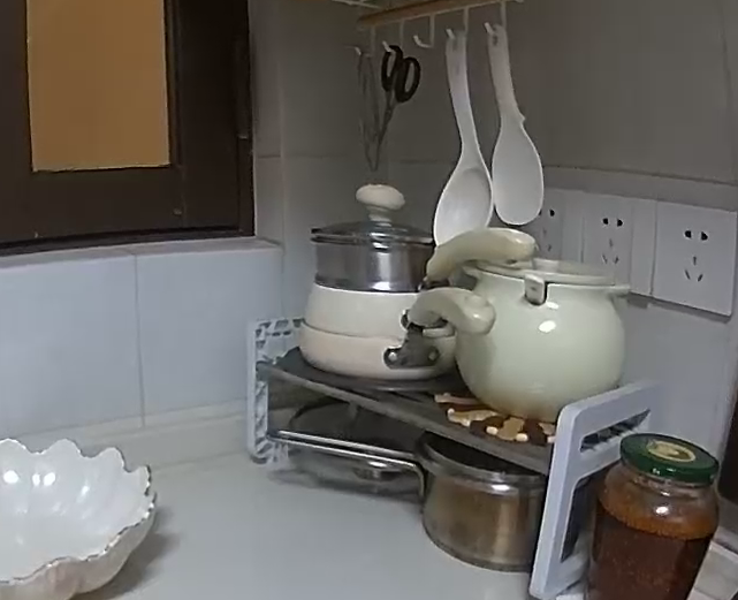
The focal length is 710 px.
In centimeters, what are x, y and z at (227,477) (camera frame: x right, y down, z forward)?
(-15.7, 19.8, 76.5)

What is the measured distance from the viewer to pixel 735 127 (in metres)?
0.57

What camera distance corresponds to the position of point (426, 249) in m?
0.70

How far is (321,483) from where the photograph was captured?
76.6cm

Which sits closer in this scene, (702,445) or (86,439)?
(702,445)

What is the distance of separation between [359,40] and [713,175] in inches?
16.23

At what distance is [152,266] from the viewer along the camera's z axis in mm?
761

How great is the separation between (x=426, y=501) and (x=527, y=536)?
0.11 m

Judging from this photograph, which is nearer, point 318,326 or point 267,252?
point 318,326

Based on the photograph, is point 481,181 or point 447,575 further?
point 481,181

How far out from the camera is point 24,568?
51.5 cm

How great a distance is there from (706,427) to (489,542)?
0.23 meters

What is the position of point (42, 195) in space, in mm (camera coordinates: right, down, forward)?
(-354, -132, 737)

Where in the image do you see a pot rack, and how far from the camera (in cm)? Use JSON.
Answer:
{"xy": [390, 397], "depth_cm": 65.6}

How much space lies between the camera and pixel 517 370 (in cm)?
58.5

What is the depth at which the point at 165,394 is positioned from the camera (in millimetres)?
787

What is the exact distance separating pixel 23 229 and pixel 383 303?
1.320 feet

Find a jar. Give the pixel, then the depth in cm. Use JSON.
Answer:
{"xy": [652, 537], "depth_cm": 48.0}

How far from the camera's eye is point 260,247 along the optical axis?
0.85 m
